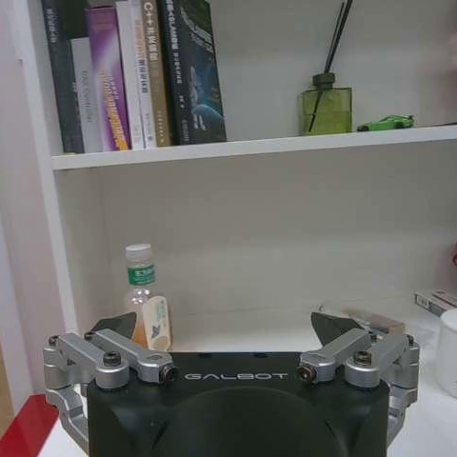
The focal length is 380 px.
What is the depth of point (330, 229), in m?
0.779
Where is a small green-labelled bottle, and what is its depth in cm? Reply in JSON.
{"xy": [325, 107], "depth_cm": 69.2}
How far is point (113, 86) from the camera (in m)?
0.550
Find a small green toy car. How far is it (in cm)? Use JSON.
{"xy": [390, 123], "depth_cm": 53.2}
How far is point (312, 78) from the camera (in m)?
0.720
